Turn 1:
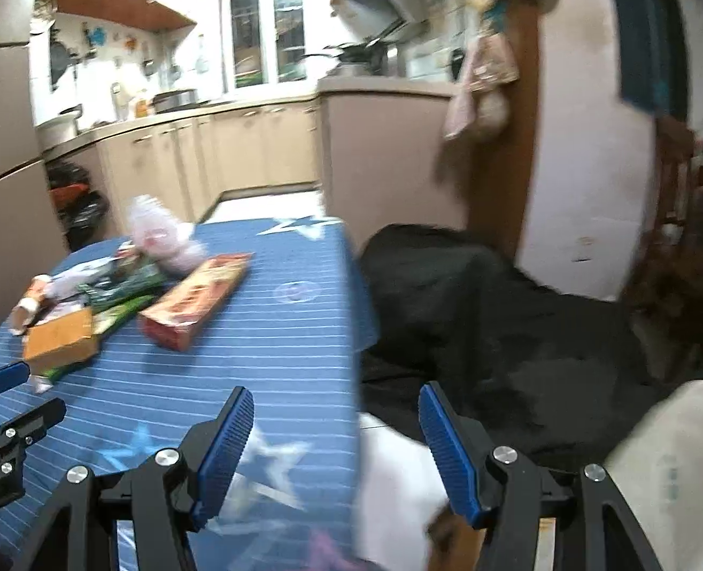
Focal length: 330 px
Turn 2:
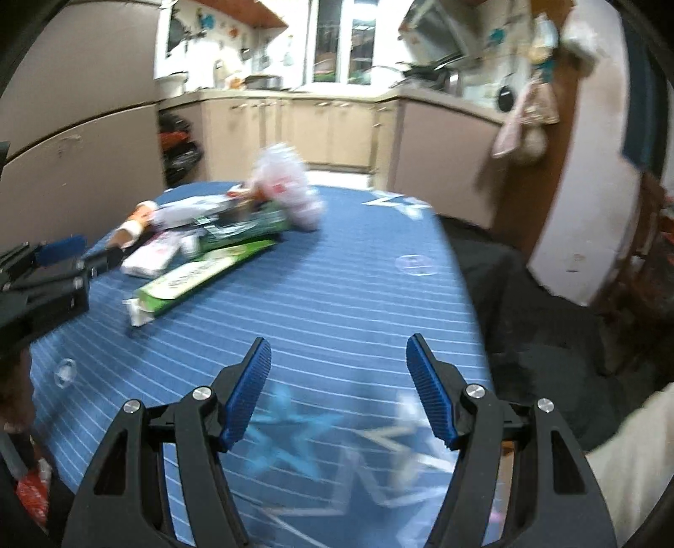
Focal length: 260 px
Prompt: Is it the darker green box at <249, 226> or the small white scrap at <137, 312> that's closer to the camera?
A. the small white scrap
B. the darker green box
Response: A. the small white scrap

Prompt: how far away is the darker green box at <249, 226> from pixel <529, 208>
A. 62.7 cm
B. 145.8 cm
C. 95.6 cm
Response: C. 95.6 cm

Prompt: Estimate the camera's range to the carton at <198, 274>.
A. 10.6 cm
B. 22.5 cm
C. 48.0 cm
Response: B. 22.5 cm

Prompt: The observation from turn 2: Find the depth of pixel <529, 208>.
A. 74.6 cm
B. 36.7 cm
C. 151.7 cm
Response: A. 74.6 cm

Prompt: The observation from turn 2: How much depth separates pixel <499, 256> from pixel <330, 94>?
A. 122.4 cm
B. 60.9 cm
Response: A. 122.4 cm

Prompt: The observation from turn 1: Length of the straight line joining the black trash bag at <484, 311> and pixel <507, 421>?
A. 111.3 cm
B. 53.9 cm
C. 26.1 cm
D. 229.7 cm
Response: C. 26.1 cm

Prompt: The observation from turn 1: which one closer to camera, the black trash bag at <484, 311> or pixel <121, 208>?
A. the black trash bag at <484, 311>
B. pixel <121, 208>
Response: A. the black trash bag at <484, 311>

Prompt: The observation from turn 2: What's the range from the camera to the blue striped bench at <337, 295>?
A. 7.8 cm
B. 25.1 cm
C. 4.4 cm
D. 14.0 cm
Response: B. 25.1 cm

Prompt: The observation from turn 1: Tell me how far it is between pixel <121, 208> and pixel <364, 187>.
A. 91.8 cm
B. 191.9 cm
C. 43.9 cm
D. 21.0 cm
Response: A. 91.8 cm

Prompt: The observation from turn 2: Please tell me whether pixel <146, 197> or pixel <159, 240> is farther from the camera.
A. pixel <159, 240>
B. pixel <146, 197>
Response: B. pixel <146, 197>

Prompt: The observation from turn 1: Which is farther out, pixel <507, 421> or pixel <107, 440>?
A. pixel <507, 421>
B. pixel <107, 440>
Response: A. pixel <507, 421>

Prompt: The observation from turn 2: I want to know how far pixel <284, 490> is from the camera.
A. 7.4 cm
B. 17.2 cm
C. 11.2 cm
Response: C. 11.2 cm

